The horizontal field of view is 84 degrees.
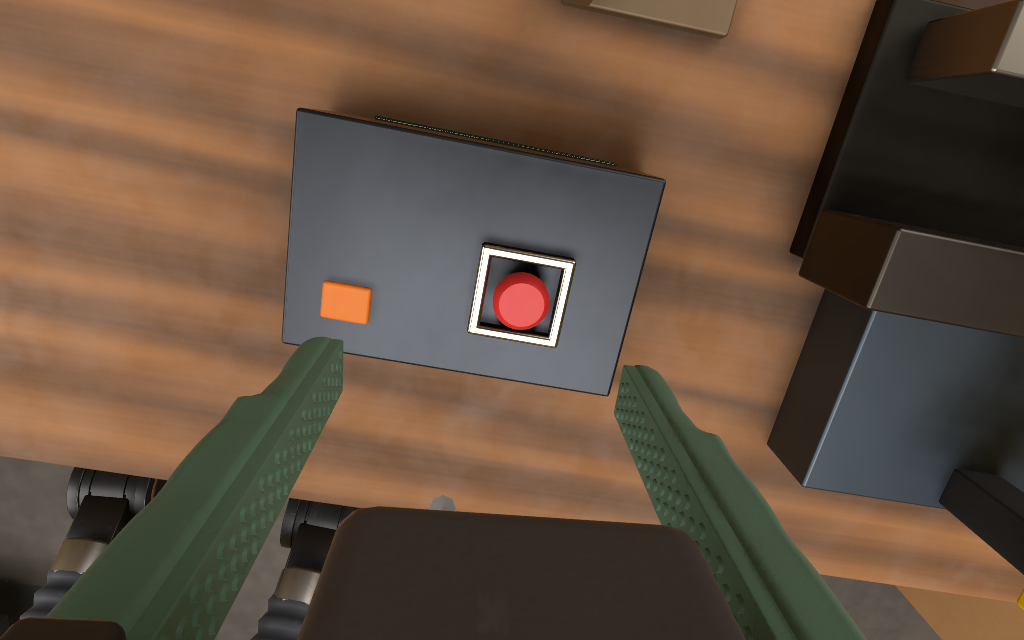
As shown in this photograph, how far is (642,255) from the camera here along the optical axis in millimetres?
289

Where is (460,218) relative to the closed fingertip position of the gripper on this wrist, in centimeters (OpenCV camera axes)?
(-1.7, -6.7, 11.3)

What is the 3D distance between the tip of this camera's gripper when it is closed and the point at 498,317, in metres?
0.11

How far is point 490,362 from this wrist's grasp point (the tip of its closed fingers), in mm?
138

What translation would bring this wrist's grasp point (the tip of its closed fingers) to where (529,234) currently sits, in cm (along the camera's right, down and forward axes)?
(1.7, -6.0, 11.6)

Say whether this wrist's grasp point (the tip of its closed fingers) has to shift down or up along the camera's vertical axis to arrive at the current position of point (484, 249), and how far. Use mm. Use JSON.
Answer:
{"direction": "up", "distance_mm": 52}

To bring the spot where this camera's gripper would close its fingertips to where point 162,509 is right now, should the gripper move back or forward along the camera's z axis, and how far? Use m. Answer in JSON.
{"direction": "back", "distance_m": 0.079}

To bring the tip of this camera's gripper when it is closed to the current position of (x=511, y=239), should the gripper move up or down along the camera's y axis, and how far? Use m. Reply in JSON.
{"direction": "up", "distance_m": 0.057}

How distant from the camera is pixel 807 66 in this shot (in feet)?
1.02

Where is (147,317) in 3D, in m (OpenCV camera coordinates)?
(-0.226, -0.002, 0.351)

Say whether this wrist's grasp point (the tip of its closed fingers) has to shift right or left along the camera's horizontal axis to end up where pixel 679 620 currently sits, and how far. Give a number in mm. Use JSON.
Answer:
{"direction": "right", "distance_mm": 20}

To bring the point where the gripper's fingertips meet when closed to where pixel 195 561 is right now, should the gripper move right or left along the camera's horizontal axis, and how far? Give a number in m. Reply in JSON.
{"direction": "left", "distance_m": 0.037}

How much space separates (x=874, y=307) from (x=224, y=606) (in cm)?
28.5

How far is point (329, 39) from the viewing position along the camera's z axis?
0.997 ft

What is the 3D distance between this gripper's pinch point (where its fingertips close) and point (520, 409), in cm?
21.4

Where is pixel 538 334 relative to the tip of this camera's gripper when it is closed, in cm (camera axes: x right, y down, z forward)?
(2.2, -0.9, 12.7)

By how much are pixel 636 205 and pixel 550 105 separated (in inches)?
3.27

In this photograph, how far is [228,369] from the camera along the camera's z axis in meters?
0.36

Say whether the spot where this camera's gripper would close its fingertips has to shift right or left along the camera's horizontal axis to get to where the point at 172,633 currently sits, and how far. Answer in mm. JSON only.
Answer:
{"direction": "left", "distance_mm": 36}

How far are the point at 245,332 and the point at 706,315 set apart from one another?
0.952ft
